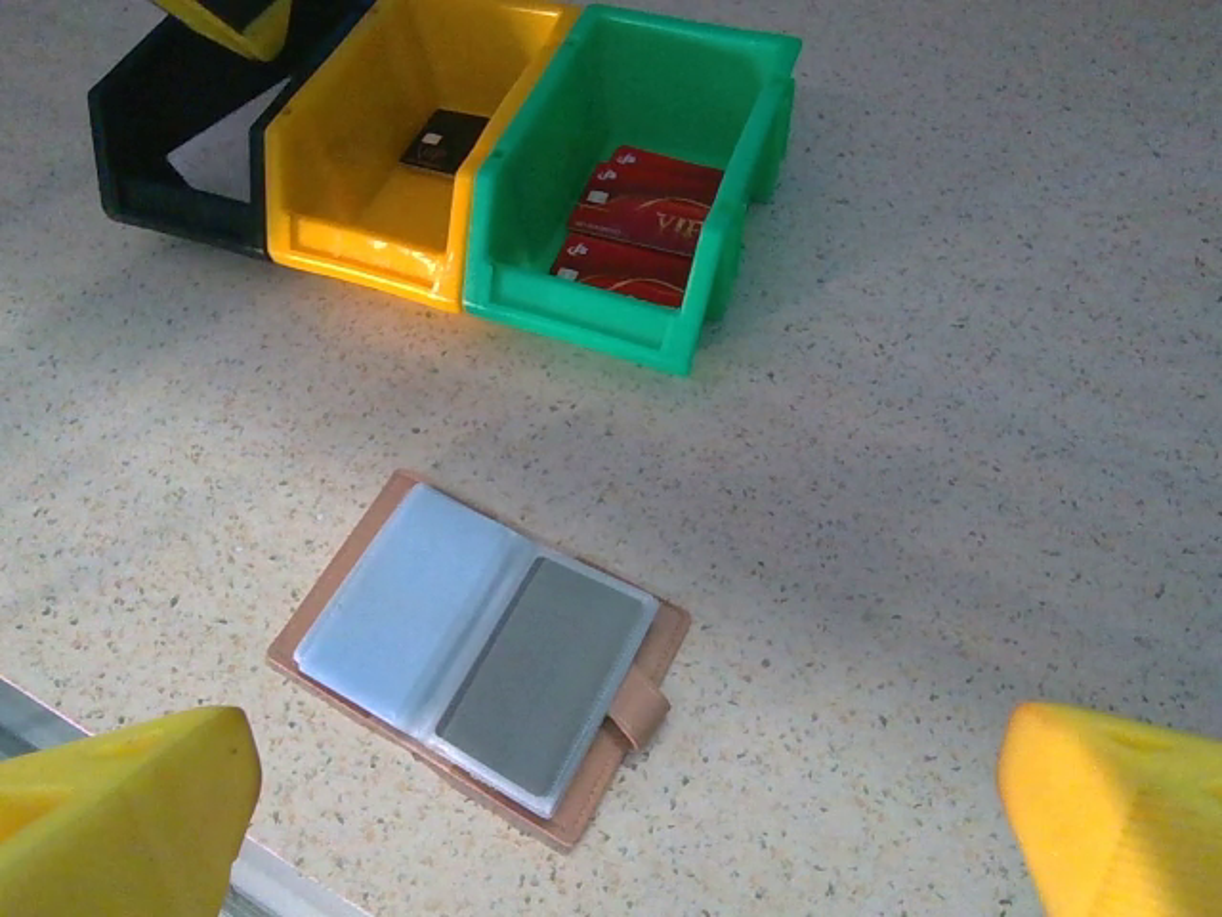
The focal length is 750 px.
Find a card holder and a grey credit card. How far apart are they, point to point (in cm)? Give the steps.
Card holder: at (482, 619), depth: about 32.0 cm
Grey credit card: at (527, 707), depth: about 29.9 cm
Offset across the image: about 3.8 cm
Depth offset = 32.0 - 29.9 = 2.1 cm
Straight-line distance = sqrt(offset across the image^2 + depth offset^2) = sqrt(3.8^2 + 2.1^2) = 4.3 cm
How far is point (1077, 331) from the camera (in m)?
0.37
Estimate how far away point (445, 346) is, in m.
0.40
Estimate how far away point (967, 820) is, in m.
0.28
